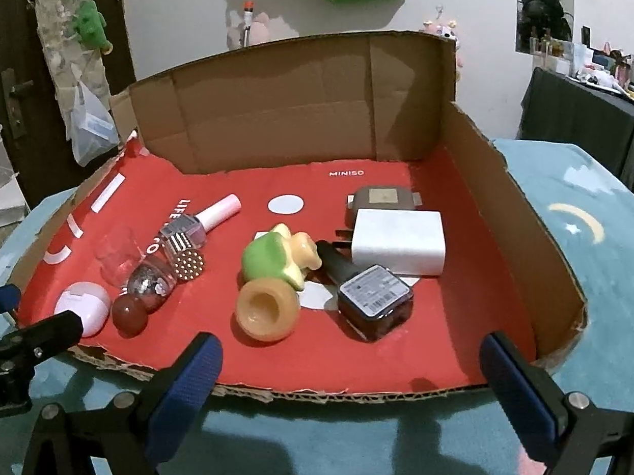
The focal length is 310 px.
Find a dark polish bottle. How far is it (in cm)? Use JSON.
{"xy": [375, 301], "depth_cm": 16.0}
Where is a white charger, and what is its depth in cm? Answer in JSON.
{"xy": [406, 242], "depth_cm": 18.9}
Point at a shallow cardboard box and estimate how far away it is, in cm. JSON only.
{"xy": [364, 94], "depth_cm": 28.2}
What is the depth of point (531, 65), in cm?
101.3
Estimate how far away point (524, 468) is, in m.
0.101
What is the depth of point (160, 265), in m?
0.187
